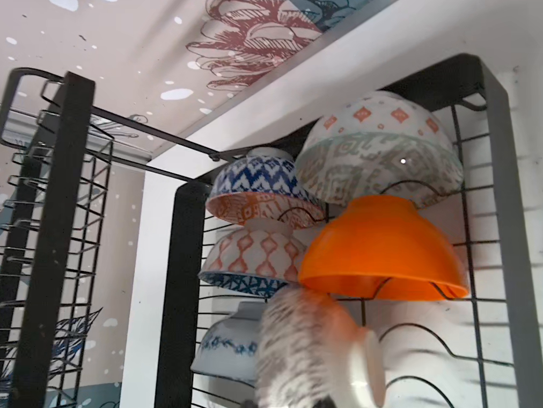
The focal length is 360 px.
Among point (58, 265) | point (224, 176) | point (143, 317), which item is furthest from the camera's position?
point (143, 317)

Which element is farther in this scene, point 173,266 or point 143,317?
point 143,317

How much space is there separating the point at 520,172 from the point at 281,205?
0.18 meters

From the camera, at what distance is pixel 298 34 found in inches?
18.91

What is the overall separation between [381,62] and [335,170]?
15.6 cm

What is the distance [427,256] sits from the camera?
20.4 cm

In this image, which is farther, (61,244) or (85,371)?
(85,371)

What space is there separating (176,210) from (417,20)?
14.15 inches

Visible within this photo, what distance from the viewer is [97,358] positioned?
2.431 ft

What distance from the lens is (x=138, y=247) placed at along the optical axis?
30.34 inches

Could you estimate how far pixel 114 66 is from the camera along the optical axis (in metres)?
0.58

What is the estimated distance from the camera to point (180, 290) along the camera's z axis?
1.594 ft

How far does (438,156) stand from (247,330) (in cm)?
18.3

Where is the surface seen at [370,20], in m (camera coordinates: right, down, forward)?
(0.108, -0.184, 0.389)

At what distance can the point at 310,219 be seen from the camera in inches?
13.40

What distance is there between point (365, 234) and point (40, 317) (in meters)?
0.19

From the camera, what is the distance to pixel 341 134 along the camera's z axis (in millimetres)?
230

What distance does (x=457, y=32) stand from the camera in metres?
0.30

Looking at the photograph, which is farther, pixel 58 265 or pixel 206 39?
pixel 206 39

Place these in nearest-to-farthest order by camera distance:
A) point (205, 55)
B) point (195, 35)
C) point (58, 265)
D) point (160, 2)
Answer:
point (58, 265) < point (160, 2) < point (195, 35) < point (205, 55)

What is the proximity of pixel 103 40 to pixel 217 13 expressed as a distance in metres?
0.18

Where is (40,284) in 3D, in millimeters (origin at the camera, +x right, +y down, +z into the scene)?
(-134, 44, 214)

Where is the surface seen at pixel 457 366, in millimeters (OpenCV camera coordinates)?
(135, 110, 255)
